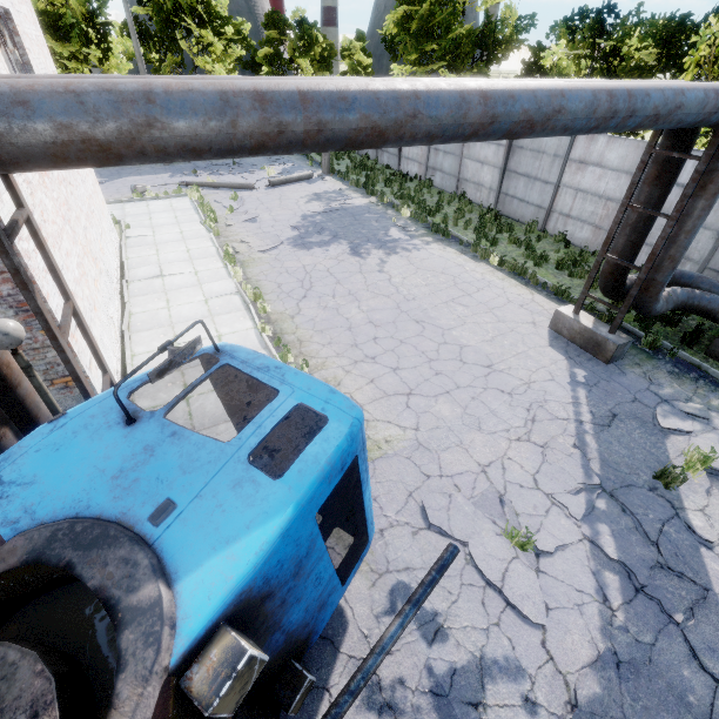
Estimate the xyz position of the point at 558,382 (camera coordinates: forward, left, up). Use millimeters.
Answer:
(8488, -4451, -510)

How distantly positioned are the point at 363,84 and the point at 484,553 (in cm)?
597

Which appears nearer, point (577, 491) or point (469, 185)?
point (577, 491)

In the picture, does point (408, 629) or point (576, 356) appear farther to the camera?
point (576, 356)

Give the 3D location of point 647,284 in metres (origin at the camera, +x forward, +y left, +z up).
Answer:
(8.48, -6.42, 1.66)

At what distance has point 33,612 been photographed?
8.50 ft

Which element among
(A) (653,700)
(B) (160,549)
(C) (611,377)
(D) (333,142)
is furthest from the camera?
(C) (611,377)

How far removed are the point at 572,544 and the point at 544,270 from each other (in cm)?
997

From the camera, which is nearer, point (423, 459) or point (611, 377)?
point (423, 459)

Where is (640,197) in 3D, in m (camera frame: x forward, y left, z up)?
(8.15, -6.02, 3.46)

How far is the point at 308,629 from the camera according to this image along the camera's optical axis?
383 centimetres

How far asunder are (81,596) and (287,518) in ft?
5.33

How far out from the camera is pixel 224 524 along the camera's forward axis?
2.46m

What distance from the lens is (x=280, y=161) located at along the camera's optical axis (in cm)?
2530

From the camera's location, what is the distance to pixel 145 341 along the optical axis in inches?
362

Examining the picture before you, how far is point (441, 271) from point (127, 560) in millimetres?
12036

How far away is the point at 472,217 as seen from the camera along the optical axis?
56.8ft

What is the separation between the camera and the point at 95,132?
2.73m

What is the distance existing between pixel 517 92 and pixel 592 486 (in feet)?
19.6

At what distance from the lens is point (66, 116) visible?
262 cm

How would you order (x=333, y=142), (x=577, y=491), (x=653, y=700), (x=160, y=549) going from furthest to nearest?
1. (x=577, y=491)
2. (x=653, y=700)
3. (x=333, y=142)
4. (x=160, y=549)

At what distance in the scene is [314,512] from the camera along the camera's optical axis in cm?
278

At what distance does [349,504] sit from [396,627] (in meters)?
2.21
